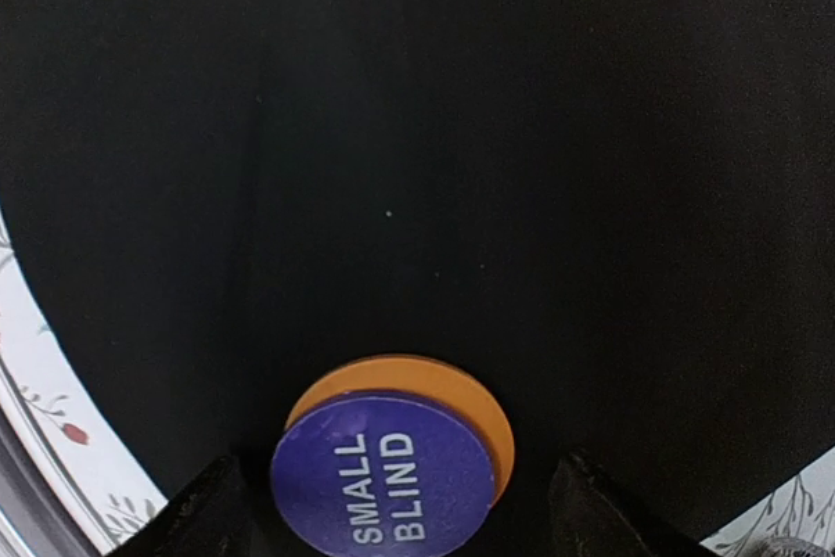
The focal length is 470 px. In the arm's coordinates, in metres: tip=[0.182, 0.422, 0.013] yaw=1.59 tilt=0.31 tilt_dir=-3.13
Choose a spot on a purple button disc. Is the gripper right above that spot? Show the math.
Purple button disc: pixel (384, 478)
Going straight down, the gripper lands at: (400, 481)
Error right in the picture ≈ -0.003 m
Error up in the picture ≈ 0.011 m
Picture right, in the arm's axes = (cos(yaw), sin(yaw)) = (cos(1.59), sin(1.59)) = (-0.019, 1.000)
Picture up, in the arm's axes = (-sin(yaw), cos(yaw)) = (-1.000, -0.019)
Move = error right × picture right + error up × picture up = -0.003 × (-0.019, 1.000) + 0.011 × (-1.000, -0.019) = (-0.011, -0.003) m
Goal = tip + move = (0.182, 0.422) + (-0.011, -0.003) = (0.171, 0.419) m
Length of the move = √((-0.011)² + (-0.003)²) = 0.011 m
Lined up (within 0.02 m)? 0.011 < 0.02, so yes
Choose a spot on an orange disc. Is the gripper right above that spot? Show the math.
Orange disc: pixel (414, 374)
Going straight down, the gripper lands at: (400, 481)
Error right in the picture ≈ 0.003 m
Error up in the picture ≈ 0.028 m
Picture right, in the arm's axes = (cos(yaw), sin(yaw)) = (cos(1.59), sin(1.59)) = (-0.019, 1.000)
Picture up, in the arm's axes = (-sin(yaw), cos(yaw)) = (-1.000, -0.019)
Move = error right × picture right + error up × picture up = 0.003 × (-0.019, 1.000) + 0.028 × (-1.000, -0.019) = (-0.028, 0.002) m
Goal = tip + move = (0.182, 0.422) + (-0.028, 0.002) = (0.154, 0.424) m
Length of the move = √((-0.028)² + 0.002²) = 0.028 m
Lined up (within 0.02 m)? 0.028 ≥ 0.02, so no
